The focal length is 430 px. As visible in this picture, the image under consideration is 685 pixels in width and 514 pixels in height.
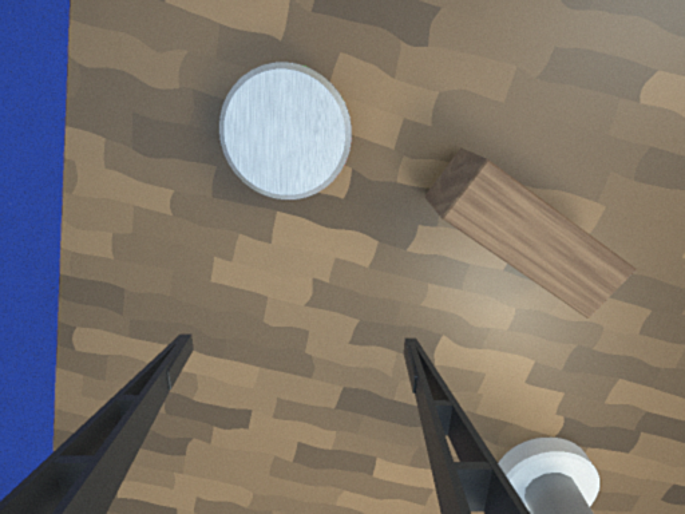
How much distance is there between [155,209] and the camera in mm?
325

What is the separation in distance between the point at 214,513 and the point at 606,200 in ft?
1.50

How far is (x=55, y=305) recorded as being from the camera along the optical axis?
1380 mm

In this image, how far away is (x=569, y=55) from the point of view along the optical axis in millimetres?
286

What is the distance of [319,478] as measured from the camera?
415 millimetres

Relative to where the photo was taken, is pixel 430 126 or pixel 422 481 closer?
pixel 430 126

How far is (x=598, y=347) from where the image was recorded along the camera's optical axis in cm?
36.2

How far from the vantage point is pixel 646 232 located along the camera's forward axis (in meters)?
0.33

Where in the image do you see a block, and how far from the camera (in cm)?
(527, 232), 26.2 cm

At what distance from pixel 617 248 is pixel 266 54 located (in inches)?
11.69

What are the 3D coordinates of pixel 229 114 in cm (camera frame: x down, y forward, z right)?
(-8.9, 26.8, -7.1)

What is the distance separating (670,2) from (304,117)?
246 mm

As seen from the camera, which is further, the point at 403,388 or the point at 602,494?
the point at 602,494

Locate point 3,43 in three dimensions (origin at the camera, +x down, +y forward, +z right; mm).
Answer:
(-557, 1118, -886)

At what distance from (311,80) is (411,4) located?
8.6cm

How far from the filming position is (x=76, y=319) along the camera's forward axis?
1.176 feet

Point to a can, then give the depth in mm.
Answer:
[285,130], 271 mm

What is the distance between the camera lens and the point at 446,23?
28.0 centimetres

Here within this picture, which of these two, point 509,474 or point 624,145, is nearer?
point 624,145
